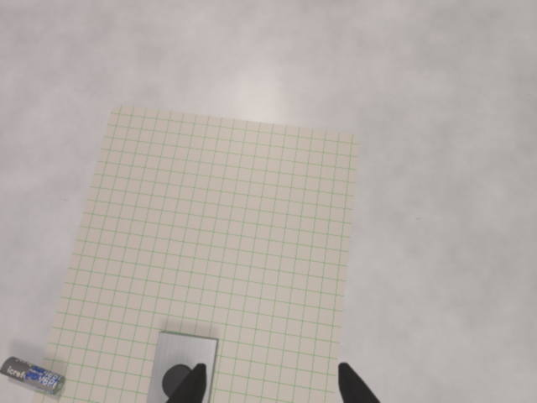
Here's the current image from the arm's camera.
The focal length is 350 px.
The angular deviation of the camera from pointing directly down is 13°.
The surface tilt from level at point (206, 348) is 0°.
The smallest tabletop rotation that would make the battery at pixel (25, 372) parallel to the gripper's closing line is 18°.
